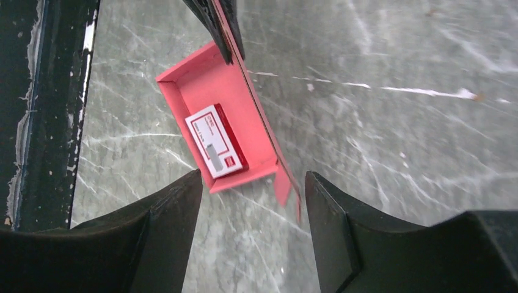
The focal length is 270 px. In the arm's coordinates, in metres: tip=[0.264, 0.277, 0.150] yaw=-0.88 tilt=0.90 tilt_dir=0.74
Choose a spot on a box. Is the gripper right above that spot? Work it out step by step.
Box: pixel (207, 123)
Spot straight below the gripper: (265, 168)
Gap right in the image ≈ -0.057 m
Gap up in the image ≈ 0.044 m
Image right, in the arm's axes = (cos(yaw), sin(yaw)) = (cos(-0.88), sin(-0.88)) = (0.637, -0.771)
Image up, in the arm's axes = (-sin(yaw), cos(yaw)) = (0.771, 0.637)
Move = gap right × image right + gap up × image up = -0.057 × (0.637, -0.771) + 0.044 × (0.771, 0.637) = (-0.002, 0.072) m
New position = tip + move = (0.264, 0.277) + (-0.002, 0.072) = (0.262, 0.349) m
Length of the move = √((-0.002)² + 0.072²) = 0.072 m
Lined up (within 0.02 m)? 0.072 ≥ 0.02, so no
